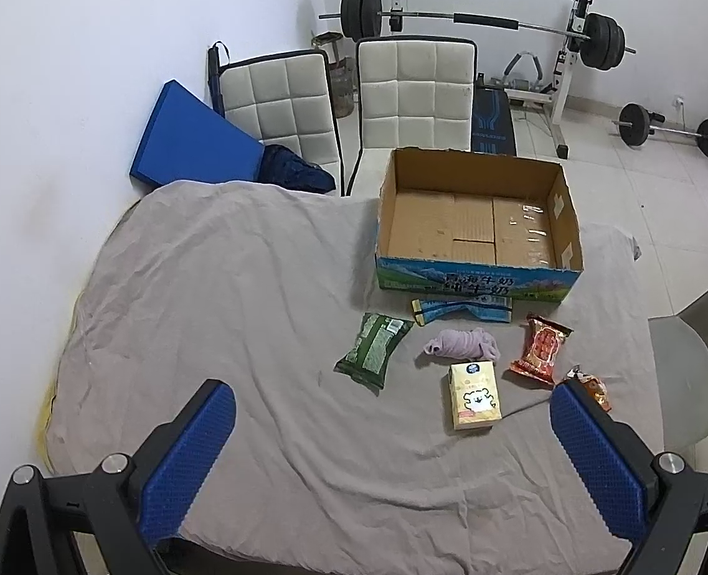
Question: At which pixel can you see a grey-covered table, and how far away, in mm?
Answer: column 240, row 313, 637 millimeters

Question: Locate a blue packet with one point.
Answer: column 463, row 310

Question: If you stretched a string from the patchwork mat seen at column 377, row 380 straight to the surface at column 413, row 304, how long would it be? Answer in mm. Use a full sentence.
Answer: I can't spot any patchwork mat.

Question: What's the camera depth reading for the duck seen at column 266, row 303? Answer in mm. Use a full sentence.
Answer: I don't see the duck anywhere in the frame.

Question: Give the pixel coordinates of a green packet.
Answer: column 373, row 352

